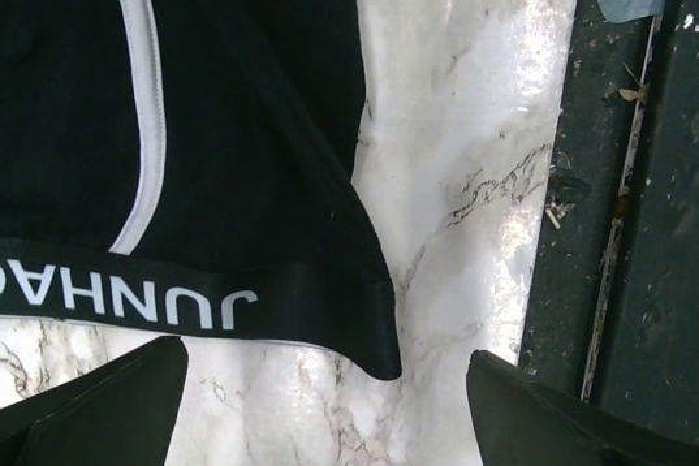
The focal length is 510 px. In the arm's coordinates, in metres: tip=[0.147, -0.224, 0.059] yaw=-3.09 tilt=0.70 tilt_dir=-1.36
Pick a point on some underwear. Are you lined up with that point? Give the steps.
Underwear: at (138, 145)
Spot straight below the gripper: (335, 329)
Error right in the image ≈ -0.072 m
Error up in the image ≈ 0.068 m
Image right, in the arm's axes = (cos(yaw), sin(yaw)) = (cos(-3.09), sin(-3.09)) = (-0.999, -0.052)
Image up, in the arm's axes = (-sin(yaw), cos(yaw)) = (0.052, -0.999)
Move = error right × image right + error up × image up = -0.072 × (-0.999, -0.052) + 0.068 × (0.052, -0.999) = (0.075, -0.064) m
New position = tip + move = (0.147, -0.224) + (0.075, -0.064) = (0.222, -0.288) m
Distance to move = √(0.075² + (-0.064)²) = 0.099 m
Lined up (within 0.02 m)? 0.099 ≥ 0.02, so no
